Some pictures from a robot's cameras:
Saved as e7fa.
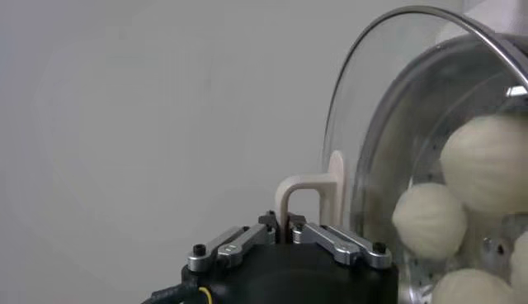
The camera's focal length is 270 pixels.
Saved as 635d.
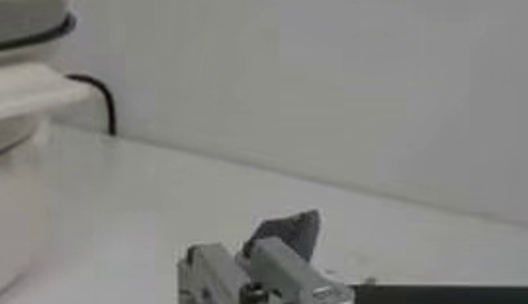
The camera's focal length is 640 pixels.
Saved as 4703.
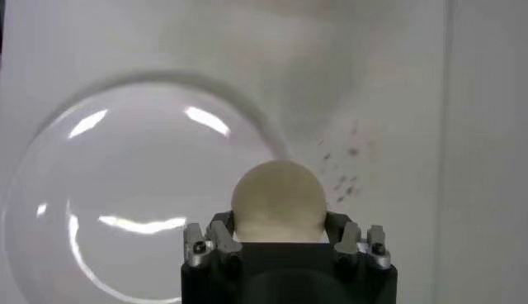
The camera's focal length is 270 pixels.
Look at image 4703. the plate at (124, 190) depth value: 33.2 cm.
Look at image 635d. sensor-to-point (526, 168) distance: 53.1 cm.
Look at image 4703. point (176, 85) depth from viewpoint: 32.6 cm.
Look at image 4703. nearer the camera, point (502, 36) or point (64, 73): Point (64, 73).
